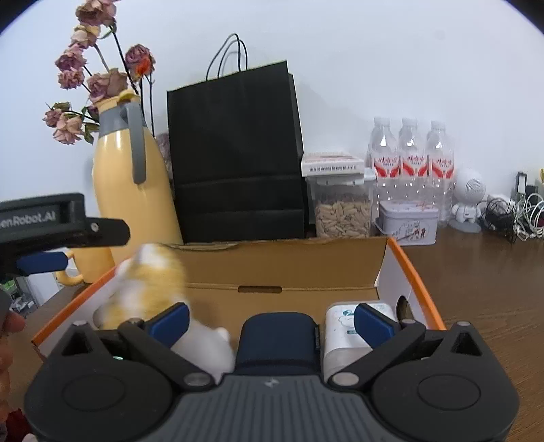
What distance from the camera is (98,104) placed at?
32.9cm

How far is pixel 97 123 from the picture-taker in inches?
16.18

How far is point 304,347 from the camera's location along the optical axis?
189mm

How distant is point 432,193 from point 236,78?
0.44 metres

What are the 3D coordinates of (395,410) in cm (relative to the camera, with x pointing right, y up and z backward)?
(2.7, -3.6, -4.1)

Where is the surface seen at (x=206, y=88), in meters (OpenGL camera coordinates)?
(-0.123, 0.292, -0.395)

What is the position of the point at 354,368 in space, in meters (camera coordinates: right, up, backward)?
(0.022, -0.034, -0.061)

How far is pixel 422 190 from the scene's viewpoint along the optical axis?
0.43m

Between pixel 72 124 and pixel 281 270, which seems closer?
pixel 281 270

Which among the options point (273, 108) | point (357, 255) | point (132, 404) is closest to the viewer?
point (132, 404)

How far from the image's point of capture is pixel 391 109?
43.0 centimetres

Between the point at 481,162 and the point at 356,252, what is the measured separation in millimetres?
460

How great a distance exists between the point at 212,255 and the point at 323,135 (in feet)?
1.14

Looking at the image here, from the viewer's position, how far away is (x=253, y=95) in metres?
0.38

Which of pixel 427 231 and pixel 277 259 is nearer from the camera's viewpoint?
pixel 277 259

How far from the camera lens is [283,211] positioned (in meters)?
0.45

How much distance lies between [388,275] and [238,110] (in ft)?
1.17

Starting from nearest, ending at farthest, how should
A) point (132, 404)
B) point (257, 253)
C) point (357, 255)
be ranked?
1. point (132, 404)
2. point (357, 255)
3. point (257, 253)

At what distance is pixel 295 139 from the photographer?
1.275 ft

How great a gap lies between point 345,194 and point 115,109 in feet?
1.34

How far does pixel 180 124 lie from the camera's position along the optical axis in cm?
42.8

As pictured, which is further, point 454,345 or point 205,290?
point 205,290

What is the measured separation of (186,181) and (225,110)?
15.9cm
